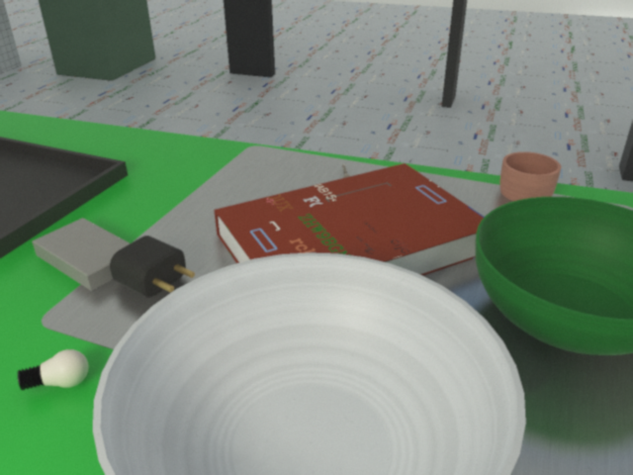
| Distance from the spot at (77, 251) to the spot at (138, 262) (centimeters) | 6.3 |
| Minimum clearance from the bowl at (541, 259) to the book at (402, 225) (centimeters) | 1.7 |
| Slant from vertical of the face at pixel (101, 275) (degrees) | 1 |
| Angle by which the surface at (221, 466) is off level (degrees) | 10 |
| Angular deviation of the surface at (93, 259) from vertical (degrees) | 90 |
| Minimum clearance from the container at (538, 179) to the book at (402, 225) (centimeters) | 6.5 |
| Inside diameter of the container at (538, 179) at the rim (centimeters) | 4.2 |
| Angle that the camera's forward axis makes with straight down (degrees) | 57 |
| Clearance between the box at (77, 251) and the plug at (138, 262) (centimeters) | 0.5 |
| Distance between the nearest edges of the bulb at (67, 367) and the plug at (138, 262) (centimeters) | 6.3 |
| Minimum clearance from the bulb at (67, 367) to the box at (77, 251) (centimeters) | 7.3 |
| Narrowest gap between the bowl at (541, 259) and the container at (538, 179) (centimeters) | 7.8 |
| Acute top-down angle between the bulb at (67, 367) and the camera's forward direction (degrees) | 70 |
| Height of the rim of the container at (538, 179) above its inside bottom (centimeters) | 2.5 |
